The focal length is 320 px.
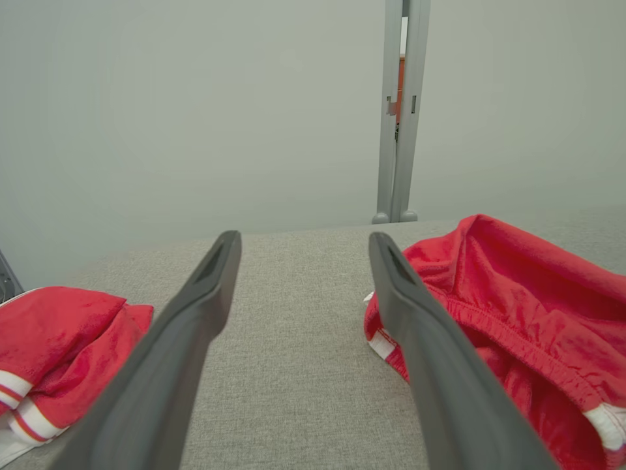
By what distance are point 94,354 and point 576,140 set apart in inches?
36.66

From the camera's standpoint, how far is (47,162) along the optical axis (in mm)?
655

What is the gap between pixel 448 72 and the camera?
0.624 meters

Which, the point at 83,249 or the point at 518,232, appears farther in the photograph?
the point at 83,249

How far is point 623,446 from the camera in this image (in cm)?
17.0

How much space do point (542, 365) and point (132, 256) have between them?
0.451 m

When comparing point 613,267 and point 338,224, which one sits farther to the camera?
point 338,224

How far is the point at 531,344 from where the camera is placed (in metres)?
0.202

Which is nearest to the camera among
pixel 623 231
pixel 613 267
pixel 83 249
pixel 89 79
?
pixel 613 267

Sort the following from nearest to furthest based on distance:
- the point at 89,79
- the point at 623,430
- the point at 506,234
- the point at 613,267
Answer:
the point at 623,430, the point at 506,234, the point at 613,267, the point at 89,79

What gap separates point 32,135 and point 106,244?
286 mm

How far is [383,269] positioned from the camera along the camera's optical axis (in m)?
0.092

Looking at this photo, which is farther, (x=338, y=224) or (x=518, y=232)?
(x=338, y=224)

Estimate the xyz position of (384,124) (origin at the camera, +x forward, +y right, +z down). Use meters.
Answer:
(0.666, 0.150, -0.231)

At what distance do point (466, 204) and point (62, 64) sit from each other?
35.74 inches

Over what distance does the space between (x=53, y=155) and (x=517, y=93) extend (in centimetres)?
98.8

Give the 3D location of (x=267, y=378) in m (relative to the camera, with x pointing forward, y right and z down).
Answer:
(0.243, -0.034, 0.109)

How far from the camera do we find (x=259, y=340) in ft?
0.903

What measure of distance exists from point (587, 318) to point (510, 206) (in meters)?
0.633

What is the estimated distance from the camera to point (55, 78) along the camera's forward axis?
0.574m

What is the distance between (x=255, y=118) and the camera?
2.102 feet

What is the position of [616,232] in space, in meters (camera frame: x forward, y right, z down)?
(0.411, 0.385, -0.004)

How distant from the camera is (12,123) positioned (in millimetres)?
609
